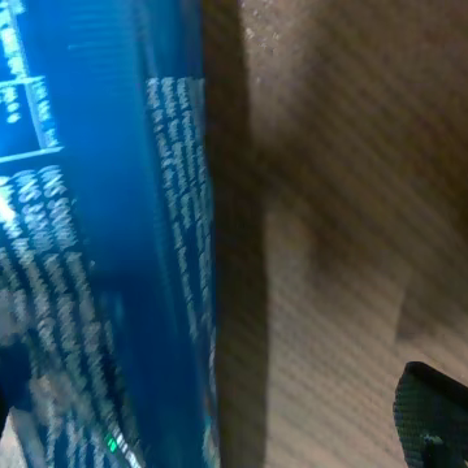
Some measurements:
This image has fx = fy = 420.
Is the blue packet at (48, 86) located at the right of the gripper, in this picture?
No

